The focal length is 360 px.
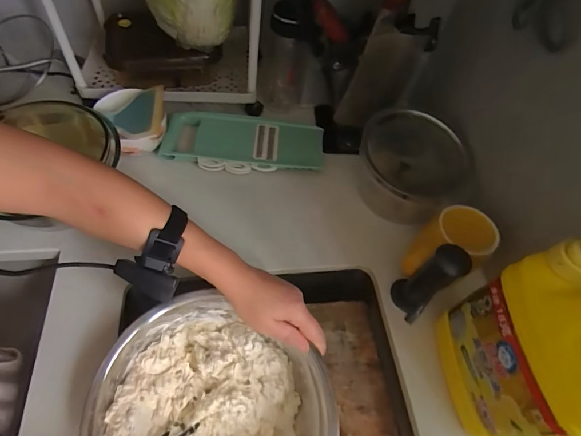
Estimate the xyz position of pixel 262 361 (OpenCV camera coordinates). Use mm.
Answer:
(-35, 175, 438)

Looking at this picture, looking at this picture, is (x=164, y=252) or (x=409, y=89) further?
(x=409, y=89)

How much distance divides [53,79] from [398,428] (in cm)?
80.6

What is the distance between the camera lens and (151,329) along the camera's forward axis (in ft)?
1.333

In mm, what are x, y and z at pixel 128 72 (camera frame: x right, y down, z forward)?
(-269, -240, 574)

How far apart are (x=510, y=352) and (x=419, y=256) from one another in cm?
14.3

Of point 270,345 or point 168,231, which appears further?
point 270,345

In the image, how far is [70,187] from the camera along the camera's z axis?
310mm

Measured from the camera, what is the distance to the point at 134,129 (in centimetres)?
52.0

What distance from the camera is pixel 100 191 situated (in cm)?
32.7

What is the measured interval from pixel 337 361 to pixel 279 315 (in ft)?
0.519

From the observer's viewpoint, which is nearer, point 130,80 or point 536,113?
point 536,113

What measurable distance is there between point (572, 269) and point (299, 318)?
0.243 metres

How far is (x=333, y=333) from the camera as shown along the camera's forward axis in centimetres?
51.9

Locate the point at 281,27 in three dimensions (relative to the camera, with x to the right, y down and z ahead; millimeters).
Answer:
(-15, -276, 525)

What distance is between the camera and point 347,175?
583mm

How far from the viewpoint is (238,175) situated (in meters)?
0.583

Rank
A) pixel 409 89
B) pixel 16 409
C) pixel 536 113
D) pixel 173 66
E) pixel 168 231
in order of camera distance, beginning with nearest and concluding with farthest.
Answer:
1. pixel 168 231
2. pixel 16 409
3. pixel 536 113
4. pixel 173 66
5. pixel 409 89

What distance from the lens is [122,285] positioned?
18.16 inches

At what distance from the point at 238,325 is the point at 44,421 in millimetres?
248

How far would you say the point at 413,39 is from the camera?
507 millimetres

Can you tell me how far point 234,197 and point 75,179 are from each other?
30.1cm

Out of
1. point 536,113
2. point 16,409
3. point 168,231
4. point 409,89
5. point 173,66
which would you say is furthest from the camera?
point 409,89
